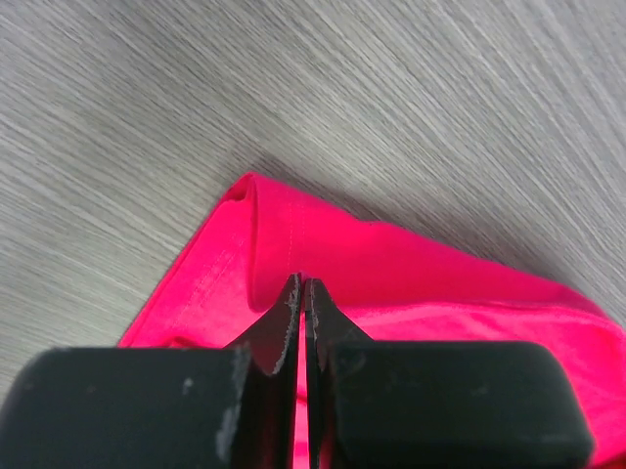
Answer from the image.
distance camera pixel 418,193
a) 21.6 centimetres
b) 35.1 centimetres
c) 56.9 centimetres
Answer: a
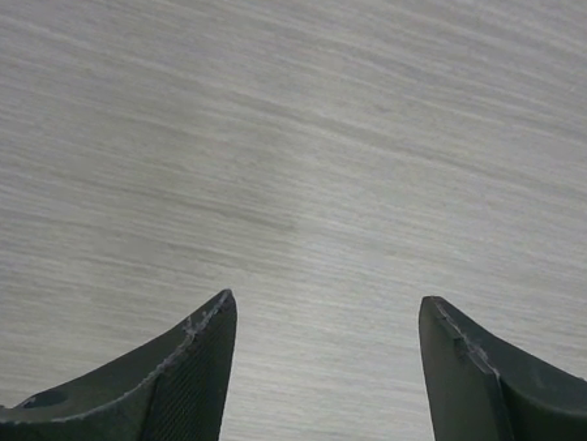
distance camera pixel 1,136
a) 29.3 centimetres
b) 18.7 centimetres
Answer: a
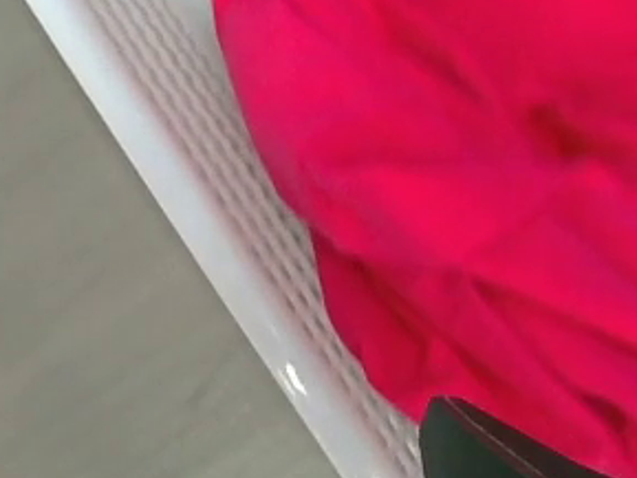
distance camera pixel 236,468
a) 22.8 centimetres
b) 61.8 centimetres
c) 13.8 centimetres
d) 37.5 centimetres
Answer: d
